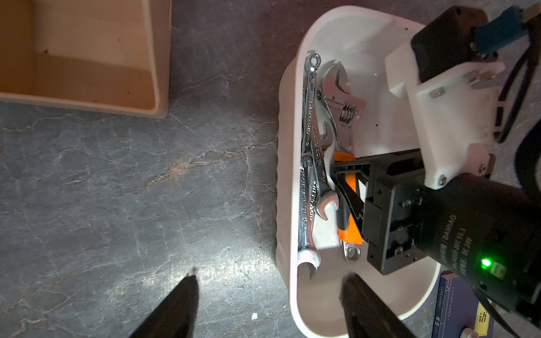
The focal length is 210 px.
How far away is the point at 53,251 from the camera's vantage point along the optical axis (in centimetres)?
16.2

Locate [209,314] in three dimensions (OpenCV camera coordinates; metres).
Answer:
(-0.060, 0.133, 0.208)

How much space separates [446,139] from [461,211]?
3.9cm

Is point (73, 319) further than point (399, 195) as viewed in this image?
Yes

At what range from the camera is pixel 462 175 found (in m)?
0.128

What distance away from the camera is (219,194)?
0.650 feet

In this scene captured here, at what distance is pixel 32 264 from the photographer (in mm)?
158

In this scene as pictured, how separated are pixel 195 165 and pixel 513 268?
20.5 centimetres

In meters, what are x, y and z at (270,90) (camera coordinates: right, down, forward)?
(0.000, -0.071, 0.203)

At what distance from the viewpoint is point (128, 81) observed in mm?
158

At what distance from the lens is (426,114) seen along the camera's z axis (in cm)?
12.4

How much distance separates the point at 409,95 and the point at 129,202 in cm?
22.0

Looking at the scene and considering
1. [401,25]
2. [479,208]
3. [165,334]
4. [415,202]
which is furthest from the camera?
[401,25]

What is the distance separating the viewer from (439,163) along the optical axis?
123 mm

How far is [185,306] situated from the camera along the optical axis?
0.084 meters

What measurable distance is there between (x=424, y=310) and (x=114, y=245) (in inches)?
16.09

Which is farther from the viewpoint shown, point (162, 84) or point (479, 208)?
point (162, 84)

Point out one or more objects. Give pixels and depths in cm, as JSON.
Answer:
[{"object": "adjustable wrench", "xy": [342, 109], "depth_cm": 22.7}, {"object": "small tan divided tray", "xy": [70, 44], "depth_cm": 14.4}, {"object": "dark blue book", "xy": [450, 308], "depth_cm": 32.1}]
